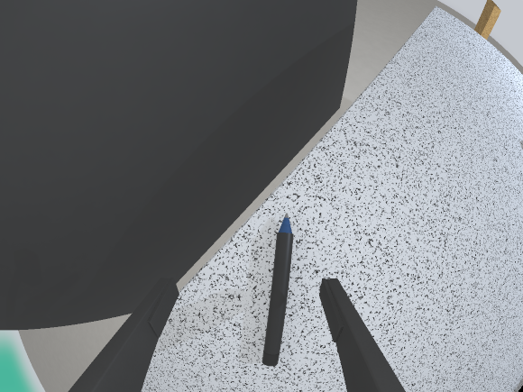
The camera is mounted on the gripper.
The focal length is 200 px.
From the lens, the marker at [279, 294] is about 123 mm away.
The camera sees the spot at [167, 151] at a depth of 361 mm.
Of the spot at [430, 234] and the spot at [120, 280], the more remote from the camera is the spot at [120, 280].
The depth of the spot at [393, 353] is 102 mm.
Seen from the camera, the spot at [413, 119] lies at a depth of 152 mm.
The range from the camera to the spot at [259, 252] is 145 mm.
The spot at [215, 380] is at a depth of 118 mm.
